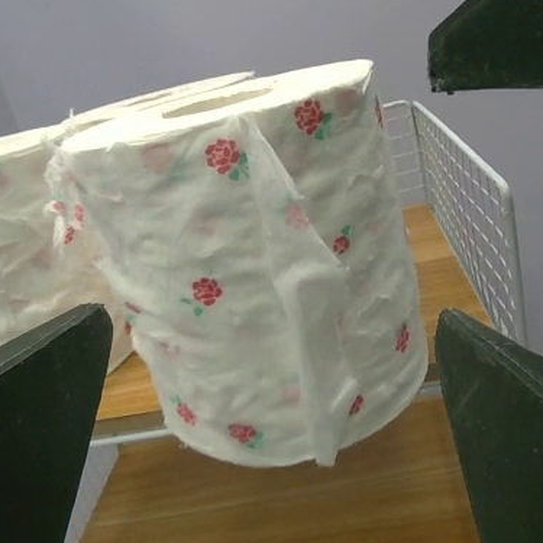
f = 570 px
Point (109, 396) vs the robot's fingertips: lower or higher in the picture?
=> lower
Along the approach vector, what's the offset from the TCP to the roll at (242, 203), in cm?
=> 3.0 centimeters
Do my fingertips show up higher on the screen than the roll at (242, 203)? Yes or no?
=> no
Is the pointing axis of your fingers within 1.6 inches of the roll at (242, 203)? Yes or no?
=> yes
